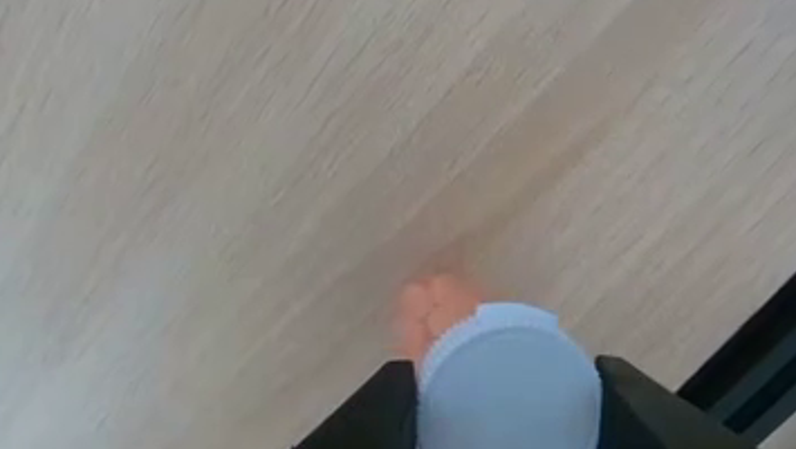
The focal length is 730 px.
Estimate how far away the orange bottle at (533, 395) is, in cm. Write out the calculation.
Actual size ≈ 2.4 cm
Edge pixels: (418, 395), (599, 395)
Size in pixels = 599 − 418 = 181 px
Distance from the camera = focal length × actual size / size in pixels = 730 × 2.4 / 181 = 9.7 cm
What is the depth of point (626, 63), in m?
0.14
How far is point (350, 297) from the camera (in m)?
0.16
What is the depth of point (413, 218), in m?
0.16
